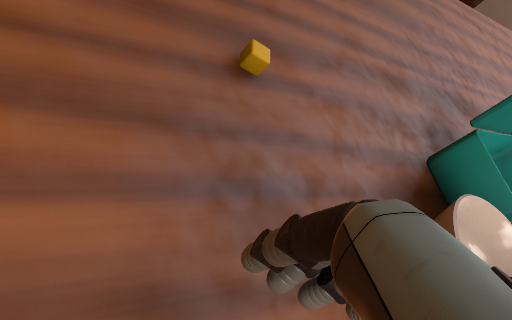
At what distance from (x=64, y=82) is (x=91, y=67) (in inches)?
0.87

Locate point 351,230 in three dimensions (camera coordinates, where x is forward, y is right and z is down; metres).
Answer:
(0.130, 0.027, 0.020)

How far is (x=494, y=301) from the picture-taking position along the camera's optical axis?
87mm

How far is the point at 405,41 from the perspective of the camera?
2.048ft

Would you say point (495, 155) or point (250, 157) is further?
point (495, 155)

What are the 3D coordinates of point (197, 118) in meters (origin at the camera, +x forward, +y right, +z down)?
(0.301, -0.038, -0.027)

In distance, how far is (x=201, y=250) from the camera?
9.90 inches

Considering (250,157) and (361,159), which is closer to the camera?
(250,157)

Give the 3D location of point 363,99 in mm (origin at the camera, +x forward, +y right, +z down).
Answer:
(461, 107, -60)

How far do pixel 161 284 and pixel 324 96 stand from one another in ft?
0.814

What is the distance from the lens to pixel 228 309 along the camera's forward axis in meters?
0.243

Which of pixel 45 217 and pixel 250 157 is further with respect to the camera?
pixel 250 157

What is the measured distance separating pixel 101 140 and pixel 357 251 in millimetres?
171

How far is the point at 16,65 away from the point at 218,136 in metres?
0.123

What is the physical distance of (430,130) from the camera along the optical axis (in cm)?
52.5

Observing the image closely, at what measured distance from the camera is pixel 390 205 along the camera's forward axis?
0.435ft

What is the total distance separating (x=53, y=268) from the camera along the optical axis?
200 millimetres

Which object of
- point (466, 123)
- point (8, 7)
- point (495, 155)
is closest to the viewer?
point (8, 7)

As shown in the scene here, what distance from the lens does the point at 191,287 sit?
23.6cm

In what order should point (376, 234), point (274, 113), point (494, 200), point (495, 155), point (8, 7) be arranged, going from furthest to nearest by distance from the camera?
point (495, 155), point (494, 200), point (274, 113), point (8, 7), point (376, 234)

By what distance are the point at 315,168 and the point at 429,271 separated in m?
0.256

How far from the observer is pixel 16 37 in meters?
0.247

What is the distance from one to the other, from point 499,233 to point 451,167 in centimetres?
8.3
